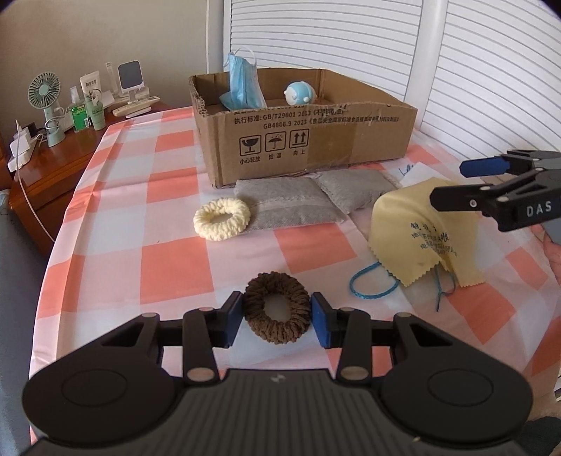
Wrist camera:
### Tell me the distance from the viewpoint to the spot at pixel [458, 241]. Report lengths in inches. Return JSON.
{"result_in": 7.3}

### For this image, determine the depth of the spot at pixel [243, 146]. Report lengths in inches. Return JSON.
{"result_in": 8.8}

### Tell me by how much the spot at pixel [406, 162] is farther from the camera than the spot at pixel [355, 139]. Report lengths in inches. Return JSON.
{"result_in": 2.0}

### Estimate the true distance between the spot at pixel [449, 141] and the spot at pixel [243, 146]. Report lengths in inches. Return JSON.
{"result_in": 17.1}

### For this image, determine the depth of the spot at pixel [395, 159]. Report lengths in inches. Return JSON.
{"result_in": 12.4}

